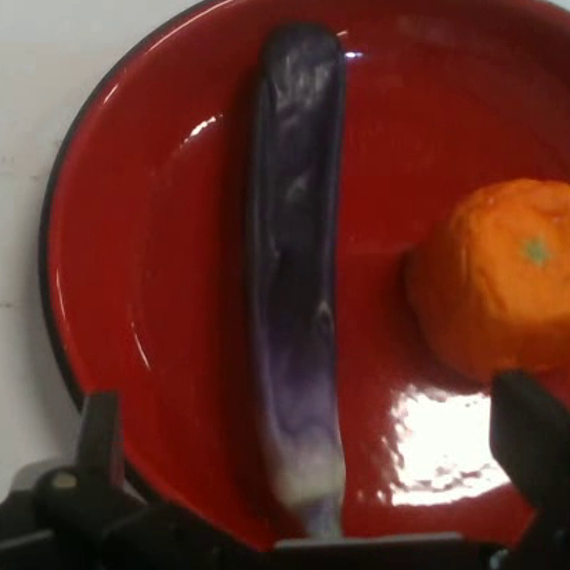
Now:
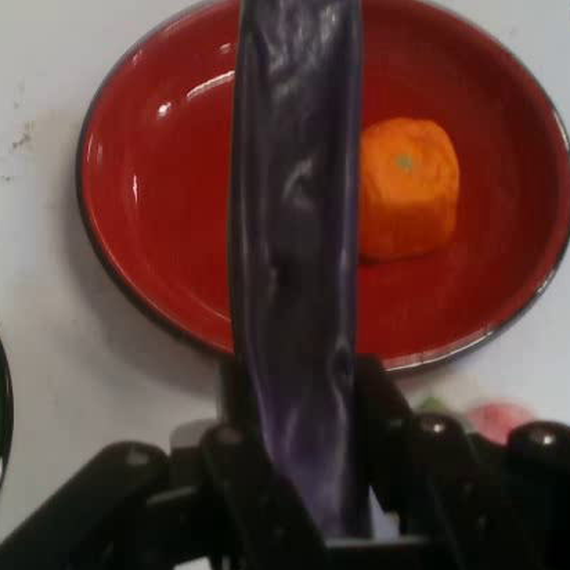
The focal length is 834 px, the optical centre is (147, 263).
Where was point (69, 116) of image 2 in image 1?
[26, 165]
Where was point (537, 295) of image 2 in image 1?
out of view
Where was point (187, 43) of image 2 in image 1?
[190, 60]
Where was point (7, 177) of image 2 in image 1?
out of view
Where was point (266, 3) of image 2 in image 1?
moved
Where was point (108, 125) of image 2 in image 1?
[83, 188]
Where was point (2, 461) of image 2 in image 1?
out of view
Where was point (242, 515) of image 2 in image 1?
on the gripper
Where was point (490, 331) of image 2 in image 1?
out of view
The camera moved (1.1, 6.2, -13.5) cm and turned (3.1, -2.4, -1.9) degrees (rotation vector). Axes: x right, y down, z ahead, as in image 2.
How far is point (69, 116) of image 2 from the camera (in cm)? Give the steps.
Match in image 1: (26, 165)
Lens distortion: small
Corrected for the turn = (26, 165) rotated by (-3.1, 2.4, 1.9) degrees = (65, 208)
Shift in y = 208 - 116 = 92 px
Pixels from centre = 208 - 263 = -55 px
Depth = (focal length × move down - pixels from centre × move ahead) / shift = (834 × 6.2 - (-55) × (-13.5)) / 92 = (5170.8 - 742.5) / 92 = 4428.3 / 92 = 48.1 cm
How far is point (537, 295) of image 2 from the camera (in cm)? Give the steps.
Match in image 1: out of view, so can't triangulate
Depth by eye ≈ 38.0 cm
